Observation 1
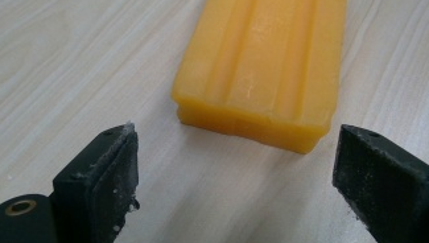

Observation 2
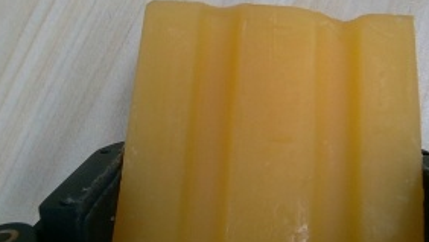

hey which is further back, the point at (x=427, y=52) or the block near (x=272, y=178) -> the point at (x=427, y=52)
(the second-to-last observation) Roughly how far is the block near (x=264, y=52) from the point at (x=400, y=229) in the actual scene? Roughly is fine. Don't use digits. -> nine centimetres
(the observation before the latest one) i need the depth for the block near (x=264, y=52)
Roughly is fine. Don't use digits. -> fourteen centimetres
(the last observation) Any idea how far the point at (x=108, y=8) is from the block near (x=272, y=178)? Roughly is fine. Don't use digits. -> nine centimetres
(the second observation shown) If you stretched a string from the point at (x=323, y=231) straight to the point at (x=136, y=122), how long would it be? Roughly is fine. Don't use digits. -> five centimetres
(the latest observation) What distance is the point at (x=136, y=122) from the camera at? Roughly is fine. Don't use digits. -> seven centimetres
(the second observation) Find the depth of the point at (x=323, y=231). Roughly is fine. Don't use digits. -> six centimetres
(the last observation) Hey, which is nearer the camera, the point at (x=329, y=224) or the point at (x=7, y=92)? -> the point at (x=329, y=224)
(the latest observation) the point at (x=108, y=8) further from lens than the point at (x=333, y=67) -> yes
